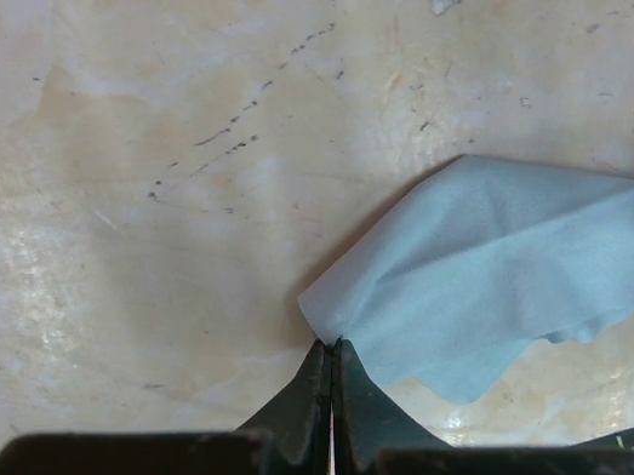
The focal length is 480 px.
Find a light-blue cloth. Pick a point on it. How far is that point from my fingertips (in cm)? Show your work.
Where the fingertips would meet: at (334, 352), depth ~ 14.9 cm
Light-blue cloth: at (503, 255), depth ~ 14.6 cm
Forward = object depth - fingertip depth = 14.6 - 14.9 = -0.3 cm
Right of the fingertips ~ 5.2 cm
Down from the fingertips ~ -3.0 cm
Distance = sqrt(forward**2 + right**2 + down**2) = sqrt((-0.3)**2 + 5.2**2 + (-3.0)**2) = 6.0 cm
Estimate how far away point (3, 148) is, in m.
0.120
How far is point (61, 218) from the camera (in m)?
0.128
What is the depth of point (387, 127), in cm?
13.7
